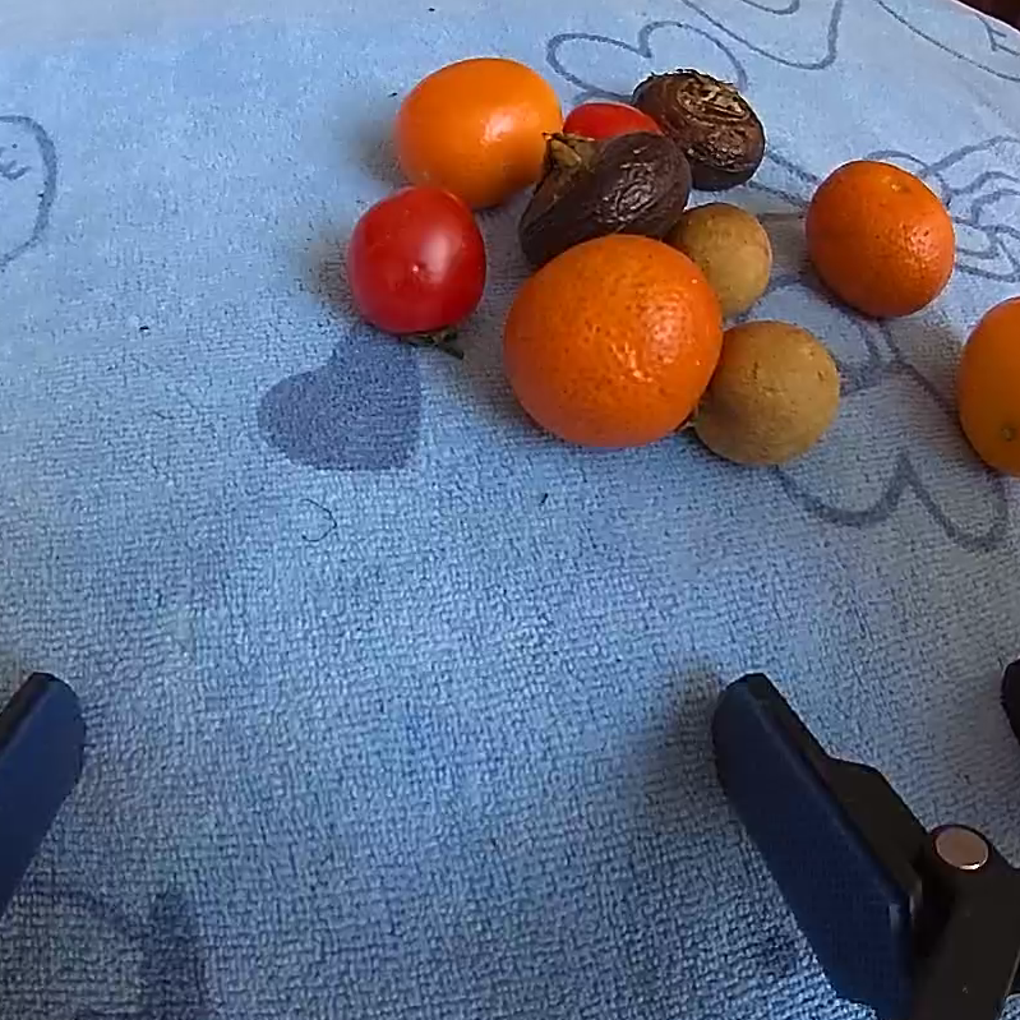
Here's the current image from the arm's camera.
For the orange fruit near (609, 341) versus the blue patterned cloth near (397, 912) in the camera frame, the vertical direction is up.
The way the red tomato near (418, 249) must go, vertically in the frame, to land at the blue patterned cloth near (397, 912) is down.
toward the red tomato near (418, 249), the camera-relative depth direction for the blue patterned cloth near (397, 912): farther
Horizontal move in the image needed to bring the blue patterned cloth near (397, 912) to the orange fruit near (609, 341): right.
Left/right direction to push the orange fruit near (609, 341) to the red tomato near (418, 249): left.
